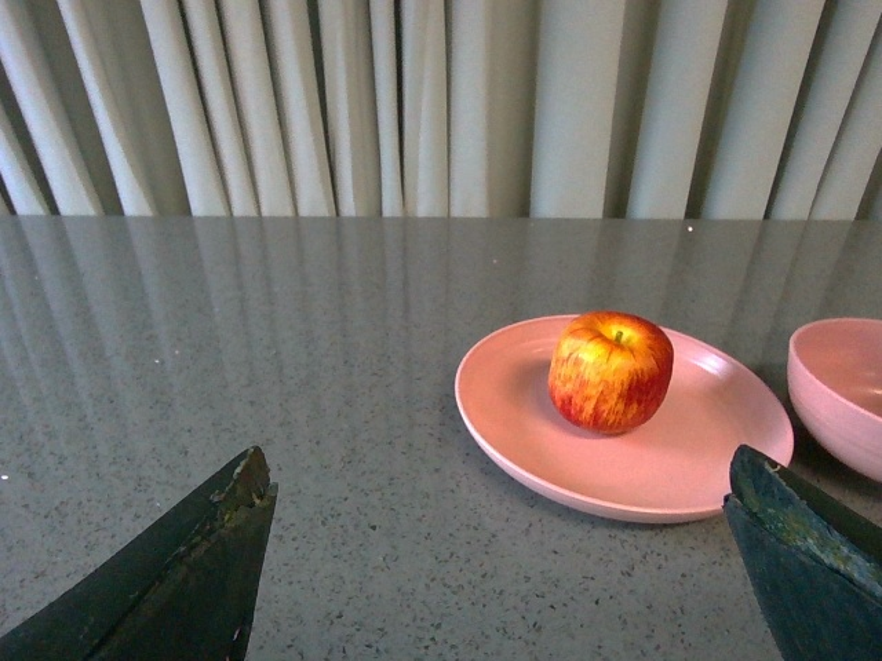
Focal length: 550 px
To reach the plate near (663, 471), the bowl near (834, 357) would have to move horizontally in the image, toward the left.
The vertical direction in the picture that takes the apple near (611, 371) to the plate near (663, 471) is down.
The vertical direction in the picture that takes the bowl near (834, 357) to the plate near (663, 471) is down.
